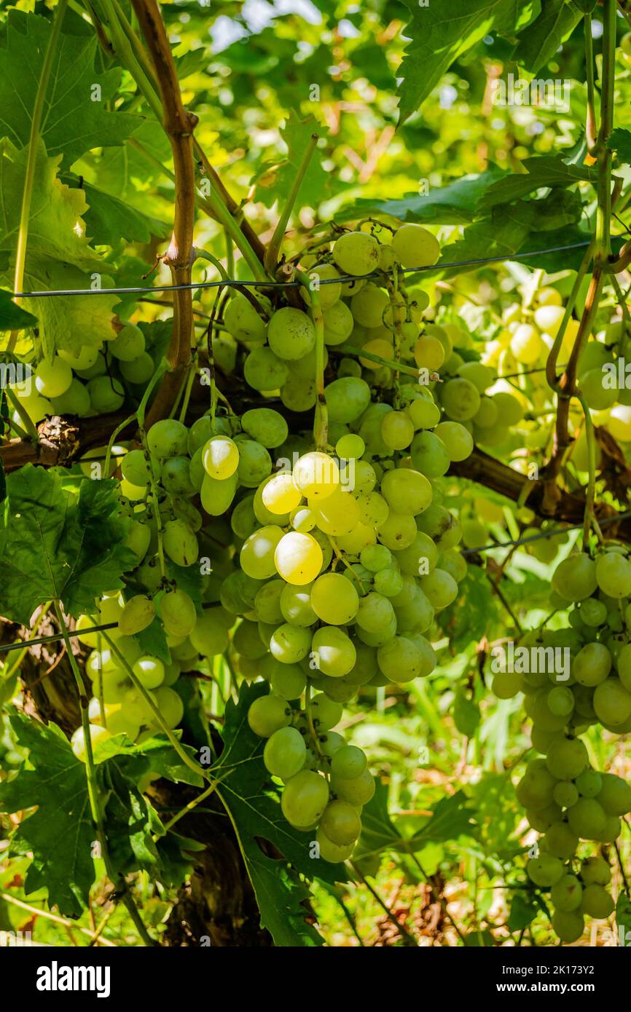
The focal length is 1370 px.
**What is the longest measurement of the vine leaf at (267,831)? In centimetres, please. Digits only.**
16.0

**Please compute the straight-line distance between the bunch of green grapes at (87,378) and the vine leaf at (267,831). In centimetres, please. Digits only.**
30.7

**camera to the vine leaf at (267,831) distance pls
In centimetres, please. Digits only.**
86.1

